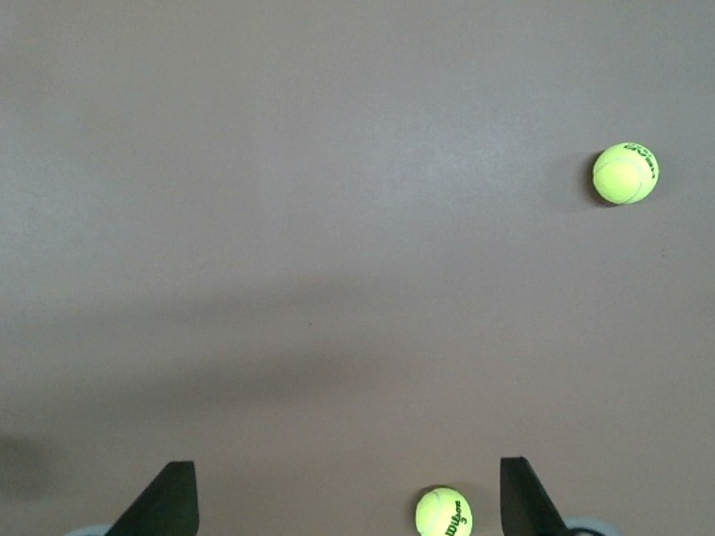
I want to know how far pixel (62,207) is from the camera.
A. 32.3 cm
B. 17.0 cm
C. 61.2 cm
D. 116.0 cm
C. 61.2 cm
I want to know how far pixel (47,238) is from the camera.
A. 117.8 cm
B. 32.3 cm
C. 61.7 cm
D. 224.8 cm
C. 61.7 cm
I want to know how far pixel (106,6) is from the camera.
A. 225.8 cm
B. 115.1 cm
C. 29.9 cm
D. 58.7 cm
D. 58.7 cm
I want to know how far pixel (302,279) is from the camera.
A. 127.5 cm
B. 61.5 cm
B. 61.5 cm
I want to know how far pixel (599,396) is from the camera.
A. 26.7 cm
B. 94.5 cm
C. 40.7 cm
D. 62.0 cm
D. 62.0 cm
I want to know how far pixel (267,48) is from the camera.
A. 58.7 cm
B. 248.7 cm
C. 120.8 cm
A. 58.7 cm
